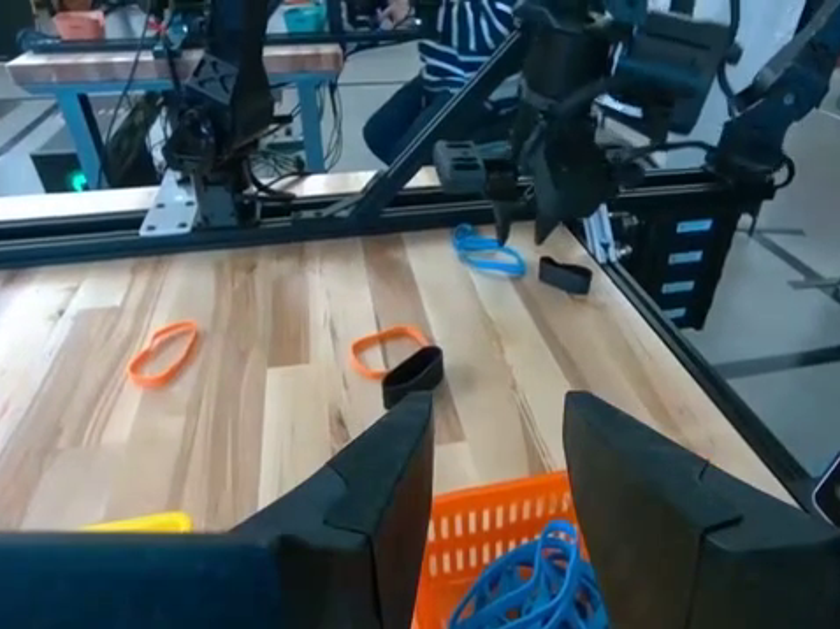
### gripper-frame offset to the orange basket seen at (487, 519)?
right 6 mm, down 133 mm, forward 135 mm

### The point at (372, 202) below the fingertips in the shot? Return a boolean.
false

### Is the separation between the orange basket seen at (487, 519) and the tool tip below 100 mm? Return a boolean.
false

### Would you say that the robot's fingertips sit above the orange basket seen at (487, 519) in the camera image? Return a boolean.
true

